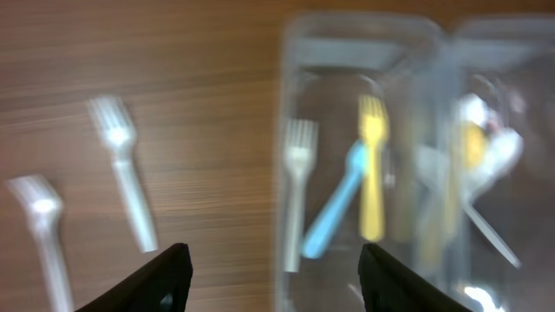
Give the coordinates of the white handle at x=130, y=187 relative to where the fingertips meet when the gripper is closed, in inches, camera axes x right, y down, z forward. (-6.5, 0.0, 8.7)
